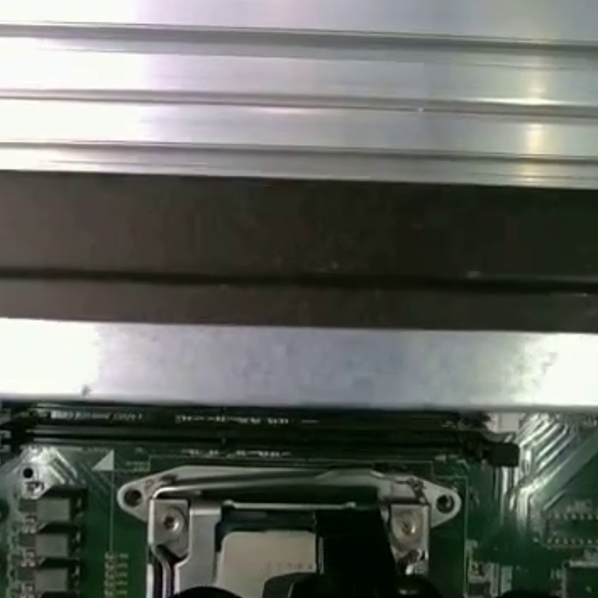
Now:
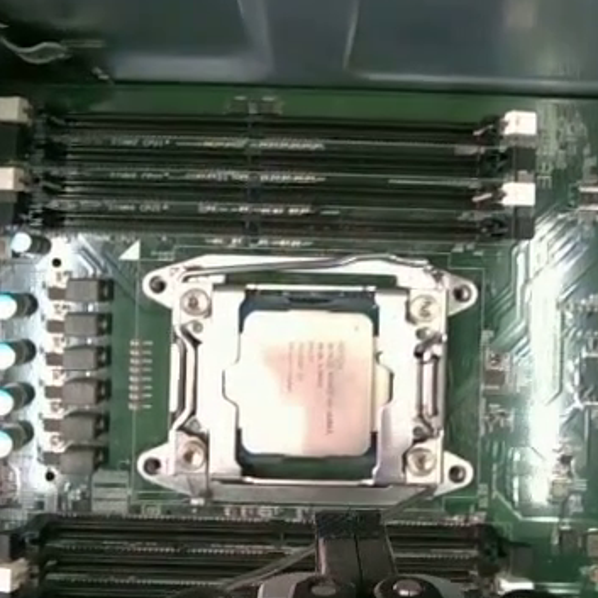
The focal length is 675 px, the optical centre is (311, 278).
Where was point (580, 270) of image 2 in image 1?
[565, 477]
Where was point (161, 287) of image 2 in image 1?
[136, 499]
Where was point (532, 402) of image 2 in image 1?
out of view
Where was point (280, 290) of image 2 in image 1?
[258, 508]
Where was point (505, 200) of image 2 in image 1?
[489, 424]
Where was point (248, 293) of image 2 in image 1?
[225, 511]
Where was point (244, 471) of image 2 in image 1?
out of view
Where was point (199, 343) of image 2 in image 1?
[175, 560]
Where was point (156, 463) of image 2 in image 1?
out of view
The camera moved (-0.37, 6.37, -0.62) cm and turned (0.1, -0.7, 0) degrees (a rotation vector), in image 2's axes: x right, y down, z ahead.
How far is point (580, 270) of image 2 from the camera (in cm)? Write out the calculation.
In image 1: (565, 477)
Lens distortion: small
With the camera's turn undone = (565, 477) rotated by (-0.1, 0.7, 0) degrees = (575, 479)
Parallax in y = 479 - 270 = 209 px
Pixels from centre = 479 - 278 = 201 px
Depth = (focal length * move down - pixels from centre * move ahead) / parallax = (675 * 6.37 - 201 * (-0.62)) / 209 = (4299.75 - (-124.62)) / 209 = 4424.37 / 209 = 21.2 cm
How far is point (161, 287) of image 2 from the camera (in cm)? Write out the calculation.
In image 1: (136, 499)
Lens distortion: small
With the camera's turn undone = (136, 499) rotated by (-0.1, 0.7, 0) degrees = (145, 500)
Parallax in y = 500 - 287 = 213 px
Pixels from centre = 500 - 278 = 222 px
Depth = (focal length * move down - pixels from centre * move ahead) / parallax = (675 * 6.37 - 222 * (-0.62)) / 213 = (4299.75 - (-137.64)) / 213 = 4437.39 / 213 = 20.8 cm
